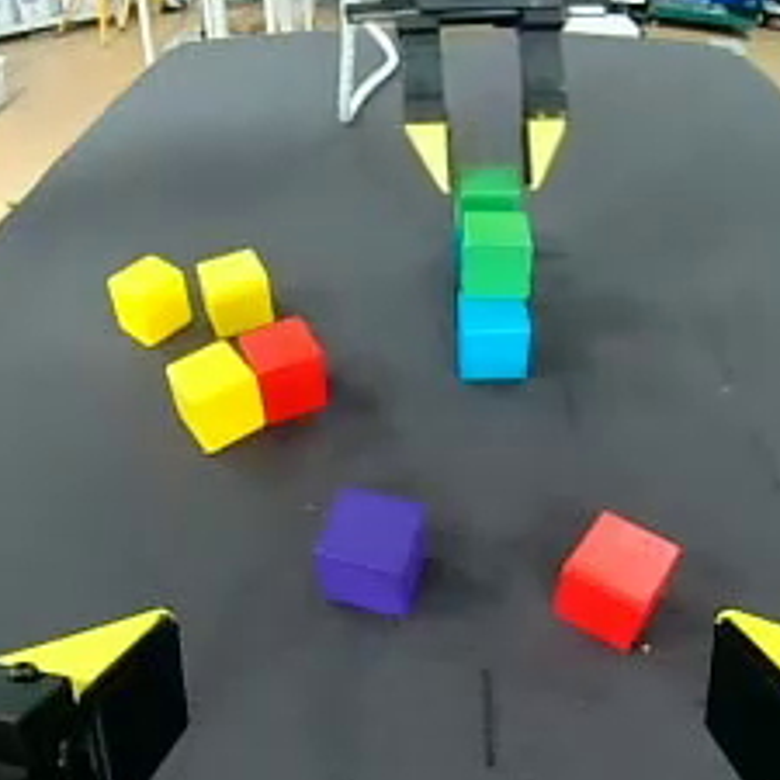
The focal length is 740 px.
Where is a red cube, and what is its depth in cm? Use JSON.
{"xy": [615, 580], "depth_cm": 22.0}
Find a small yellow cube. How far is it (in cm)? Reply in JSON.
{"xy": [154, 313], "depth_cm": 34.2}
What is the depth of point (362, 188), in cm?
47.3
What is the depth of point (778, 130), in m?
0.590
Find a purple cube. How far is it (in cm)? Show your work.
Pixel: (369, 556)
Opposite edges: (319, 538), (420, 563)
Apparent size = sqrt((420 - 319)^2 + (563 - 538)^2) = 104 px
Actual size ≈ 3.4 cm
Depth = focal length * actual size / apparent size = 740 * 3.4 / 104 = 24.2 cm
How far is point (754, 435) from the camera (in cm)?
30.6
